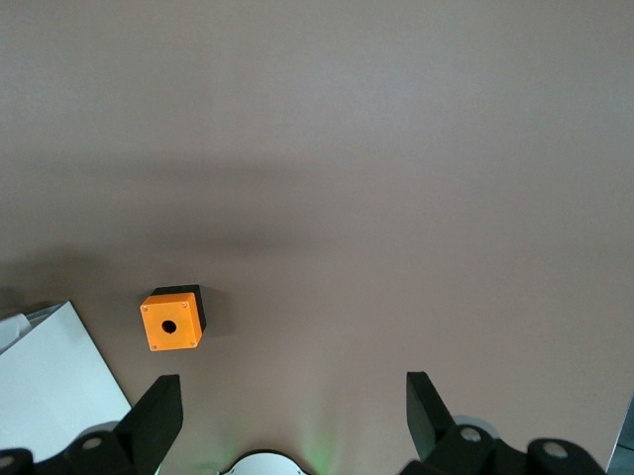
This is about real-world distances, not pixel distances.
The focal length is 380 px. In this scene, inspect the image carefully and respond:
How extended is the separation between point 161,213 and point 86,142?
0.469ft

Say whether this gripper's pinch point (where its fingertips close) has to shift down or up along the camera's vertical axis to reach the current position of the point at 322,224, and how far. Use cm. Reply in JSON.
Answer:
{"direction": "up", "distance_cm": 8.3}

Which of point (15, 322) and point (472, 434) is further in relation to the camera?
point (15, 322)

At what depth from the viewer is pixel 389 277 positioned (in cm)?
62.4

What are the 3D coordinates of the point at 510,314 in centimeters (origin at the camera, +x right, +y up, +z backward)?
(32.7, -12.8, -65.1)

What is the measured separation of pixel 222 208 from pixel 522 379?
1.997 ft

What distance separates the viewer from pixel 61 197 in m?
0.569

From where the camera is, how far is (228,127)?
1.798 ft

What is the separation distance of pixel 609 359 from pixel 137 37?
0.928 meters

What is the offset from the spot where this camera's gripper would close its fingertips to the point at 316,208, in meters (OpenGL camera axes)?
(0.007, 0.107, -0.423)

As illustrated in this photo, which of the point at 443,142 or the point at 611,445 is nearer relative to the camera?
the point at 443,142

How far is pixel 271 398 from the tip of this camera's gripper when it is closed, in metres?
0.573

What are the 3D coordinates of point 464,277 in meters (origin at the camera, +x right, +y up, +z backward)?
(0.238, -0.063, -0.629)

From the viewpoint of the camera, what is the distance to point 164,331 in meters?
0.572

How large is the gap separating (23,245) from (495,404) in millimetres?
847

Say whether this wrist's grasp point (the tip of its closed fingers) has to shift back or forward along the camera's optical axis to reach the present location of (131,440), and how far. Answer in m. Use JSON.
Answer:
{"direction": "back", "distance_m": 0.051}

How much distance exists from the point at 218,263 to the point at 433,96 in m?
0.409

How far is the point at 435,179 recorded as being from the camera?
580 millimetres

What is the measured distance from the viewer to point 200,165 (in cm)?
56.3

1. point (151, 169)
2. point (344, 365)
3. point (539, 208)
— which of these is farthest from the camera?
point (344, 365)

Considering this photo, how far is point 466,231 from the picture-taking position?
23.82 inches

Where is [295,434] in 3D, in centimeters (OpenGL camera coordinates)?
(-4.4, -36.6, -71.1)

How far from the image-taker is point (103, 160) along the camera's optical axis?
0.556 m

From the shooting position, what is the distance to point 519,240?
2.011 feet

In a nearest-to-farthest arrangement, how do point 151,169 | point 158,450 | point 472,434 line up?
point 472,434 → point 158,450 → point 151,169

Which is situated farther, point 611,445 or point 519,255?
point 611,445

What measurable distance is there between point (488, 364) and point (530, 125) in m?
0.410
